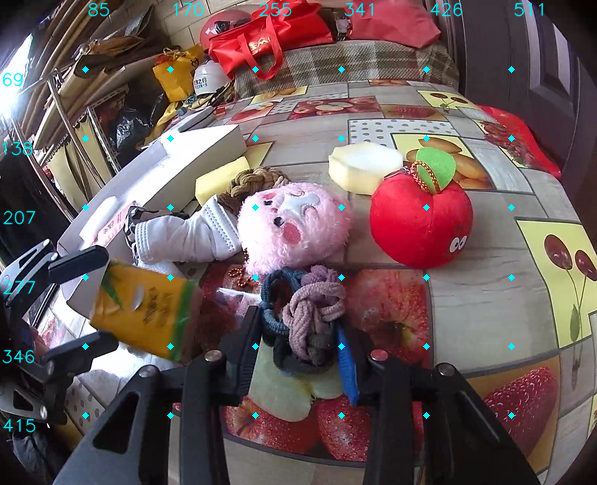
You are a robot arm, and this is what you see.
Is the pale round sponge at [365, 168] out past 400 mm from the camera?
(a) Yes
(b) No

b

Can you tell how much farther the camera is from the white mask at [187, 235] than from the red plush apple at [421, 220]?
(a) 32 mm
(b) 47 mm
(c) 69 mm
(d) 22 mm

b

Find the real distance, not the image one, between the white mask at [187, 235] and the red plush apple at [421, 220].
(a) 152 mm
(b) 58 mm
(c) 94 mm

a

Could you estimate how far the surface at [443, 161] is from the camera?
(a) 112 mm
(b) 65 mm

a

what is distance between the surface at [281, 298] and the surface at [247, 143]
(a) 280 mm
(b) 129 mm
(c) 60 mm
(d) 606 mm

a

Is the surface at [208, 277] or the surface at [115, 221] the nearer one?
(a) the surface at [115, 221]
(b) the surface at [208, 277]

b

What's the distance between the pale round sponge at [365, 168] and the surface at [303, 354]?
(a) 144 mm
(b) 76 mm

a

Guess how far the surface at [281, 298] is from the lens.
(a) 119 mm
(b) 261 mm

a

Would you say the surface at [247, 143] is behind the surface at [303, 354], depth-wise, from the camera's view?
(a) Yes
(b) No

a

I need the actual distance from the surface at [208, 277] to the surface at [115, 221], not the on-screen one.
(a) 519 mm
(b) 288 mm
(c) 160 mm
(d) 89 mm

c

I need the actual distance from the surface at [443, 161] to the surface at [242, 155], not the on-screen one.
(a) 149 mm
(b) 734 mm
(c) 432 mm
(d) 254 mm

d

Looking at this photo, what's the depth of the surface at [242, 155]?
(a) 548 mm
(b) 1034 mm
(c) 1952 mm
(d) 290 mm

d

